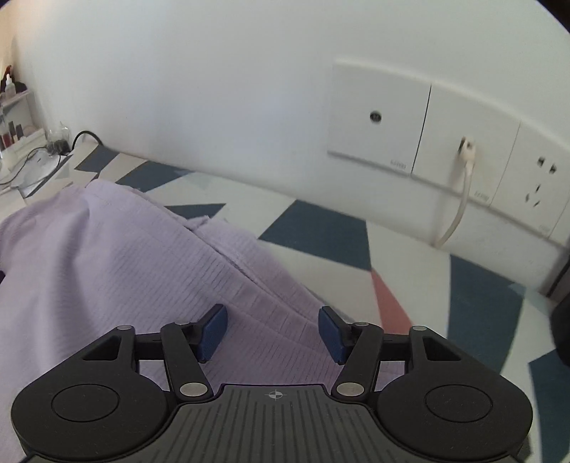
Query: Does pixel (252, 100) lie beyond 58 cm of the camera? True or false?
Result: false
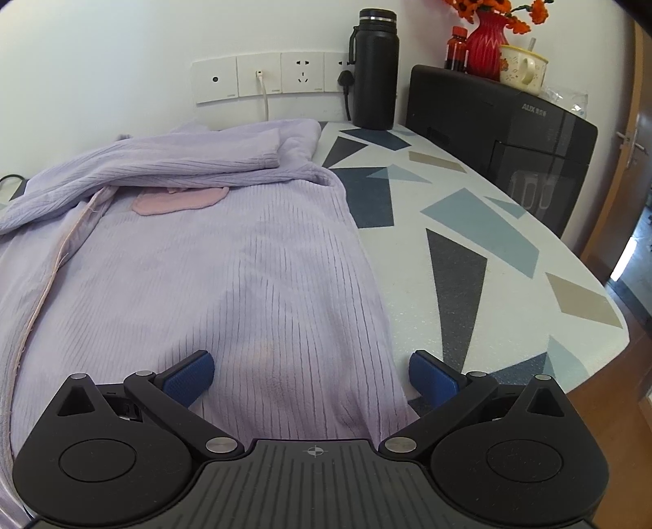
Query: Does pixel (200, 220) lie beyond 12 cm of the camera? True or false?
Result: true
